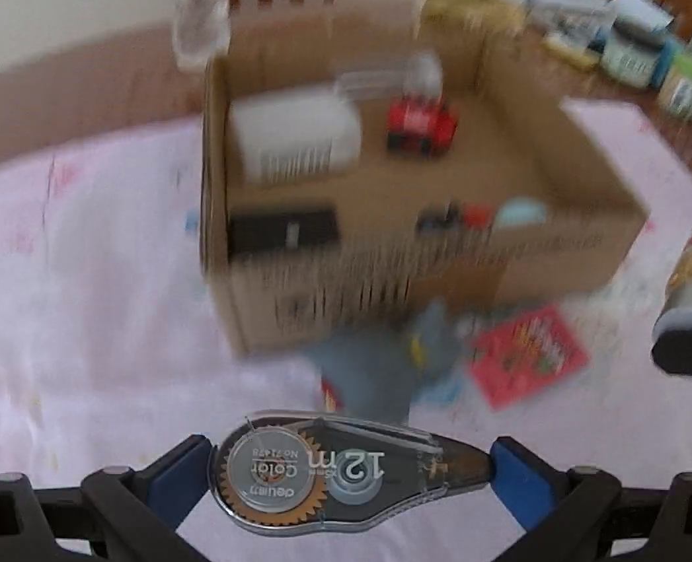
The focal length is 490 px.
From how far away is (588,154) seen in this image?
0.981 feet

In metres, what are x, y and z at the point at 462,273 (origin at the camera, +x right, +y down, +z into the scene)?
(0.061, -0.004, 0.252)

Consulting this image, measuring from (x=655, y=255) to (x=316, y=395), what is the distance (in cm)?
28.7

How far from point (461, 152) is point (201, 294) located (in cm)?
22.6

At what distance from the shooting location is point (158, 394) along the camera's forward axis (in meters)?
0.254

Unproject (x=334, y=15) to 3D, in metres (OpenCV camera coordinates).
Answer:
(-0.017, -0.355, 0.587)

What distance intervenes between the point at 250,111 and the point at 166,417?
0.697ft

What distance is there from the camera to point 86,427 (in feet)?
0.780

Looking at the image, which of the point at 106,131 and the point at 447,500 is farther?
the point at 106,131

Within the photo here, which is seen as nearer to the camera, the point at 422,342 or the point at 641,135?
the point at 422,342

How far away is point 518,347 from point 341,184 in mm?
164

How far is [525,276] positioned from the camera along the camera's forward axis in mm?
269

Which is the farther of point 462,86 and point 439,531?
point 462,86

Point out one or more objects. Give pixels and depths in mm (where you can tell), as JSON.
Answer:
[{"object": "clear correction tape dispenser", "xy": [338, 477]}, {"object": "open cardboard box", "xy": [576, 273], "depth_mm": 278}, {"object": "red booklet", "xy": [529, 355], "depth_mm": 268}, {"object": "grey soft toy", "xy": [384, 364], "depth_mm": 230}, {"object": "white box", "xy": [295, 137], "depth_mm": 322}]

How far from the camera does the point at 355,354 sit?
0.754 feet

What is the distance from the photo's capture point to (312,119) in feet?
1.076

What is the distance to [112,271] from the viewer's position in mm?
306

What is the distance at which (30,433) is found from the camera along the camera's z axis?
0.231 metres
